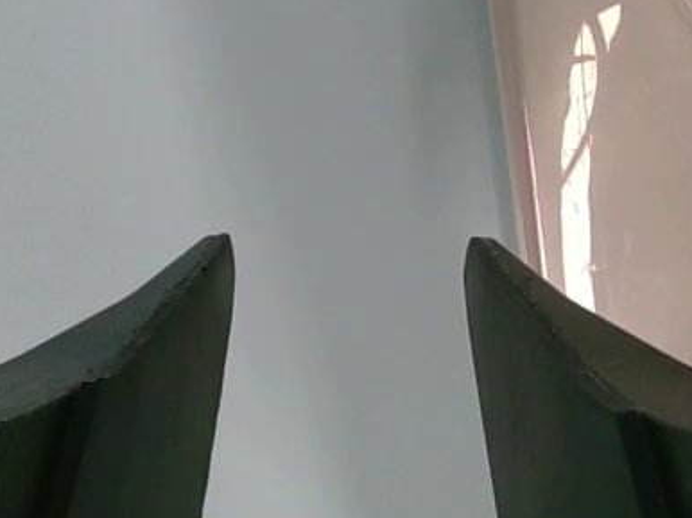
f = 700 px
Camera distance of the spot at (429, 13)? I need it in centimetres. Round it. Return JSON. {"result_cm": 25}
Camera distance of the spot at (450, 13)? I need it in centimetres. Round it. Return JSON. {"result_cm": 25}
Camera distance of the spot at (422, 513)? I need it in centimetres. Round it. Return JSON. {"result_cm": 31}
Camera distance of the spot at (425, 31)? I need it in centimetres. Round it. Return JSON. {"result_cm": 25}
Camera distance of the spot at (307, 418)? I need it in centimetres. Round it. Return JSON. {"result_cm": 32}
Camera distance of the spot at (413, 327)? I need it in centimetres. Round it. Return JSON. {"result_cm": 29}
